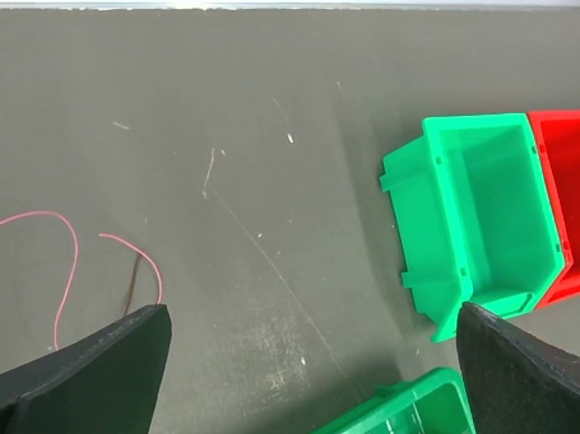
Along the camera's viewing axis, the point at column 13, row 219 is 0.334 m out.
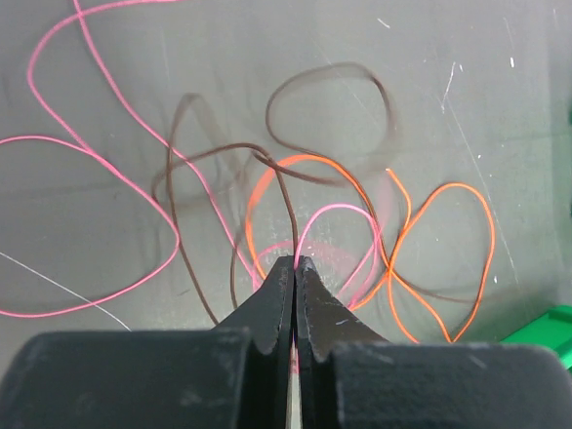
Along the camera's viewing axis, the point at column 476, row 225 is 0.311 m out.
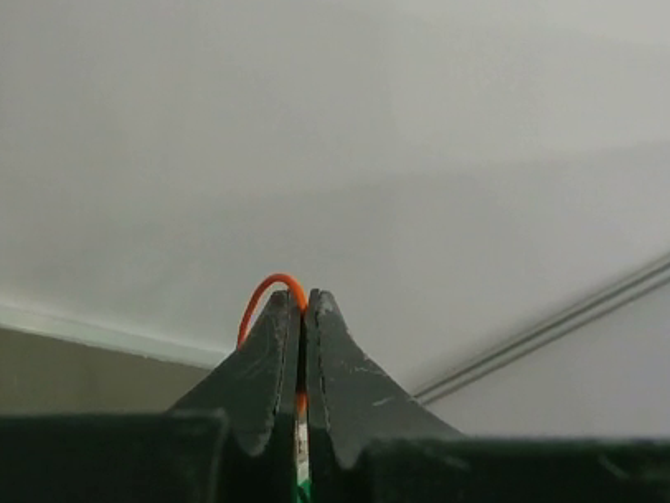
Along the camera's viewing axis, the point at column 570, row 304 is 1.113 m out.
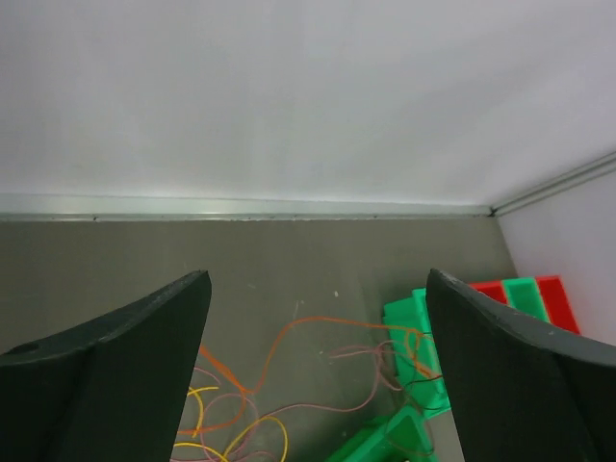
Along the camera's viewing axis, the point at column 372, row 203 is 0.684 m out.
